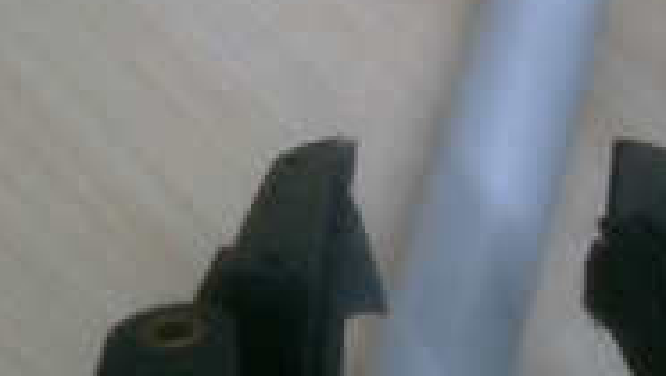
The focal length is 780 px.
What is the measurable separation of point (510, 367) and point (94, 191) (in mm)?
90

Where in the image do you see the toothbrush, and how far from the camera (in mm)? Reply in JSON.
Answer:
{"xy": [510, 130], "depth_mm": 150}

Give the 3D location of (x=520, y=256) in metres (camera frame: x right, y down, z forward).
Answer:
(0.036, 0.013, 0.146)

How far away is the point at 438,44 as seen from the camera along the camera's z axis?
6.65 inches

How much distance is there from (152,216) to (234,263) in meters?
0.09

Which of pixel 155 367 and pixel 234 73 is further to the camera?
pixel 234 73

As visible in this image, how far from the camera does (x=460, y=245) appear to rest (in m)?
0.14

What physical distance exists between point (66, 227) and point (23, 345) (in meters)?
0.02

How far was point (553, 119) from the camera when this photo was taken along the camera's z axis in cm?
15.2

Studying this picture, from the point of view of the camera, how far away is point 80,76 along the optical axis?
169 mm

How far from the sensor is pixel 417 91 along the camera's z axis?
0.17 meters

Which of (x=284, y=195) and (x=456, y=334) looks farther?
(x=456, y=334)

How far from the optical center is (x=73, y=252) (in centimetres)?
16.1

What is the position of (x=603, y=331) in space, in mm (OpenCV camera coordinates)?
(55, 29, 156)

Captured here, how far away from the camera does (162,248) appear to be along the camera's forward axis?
0.527 feet

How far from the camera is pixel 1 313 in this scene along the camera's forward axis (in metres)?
0.16

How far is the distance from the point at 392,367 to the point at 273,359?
7.1 cm
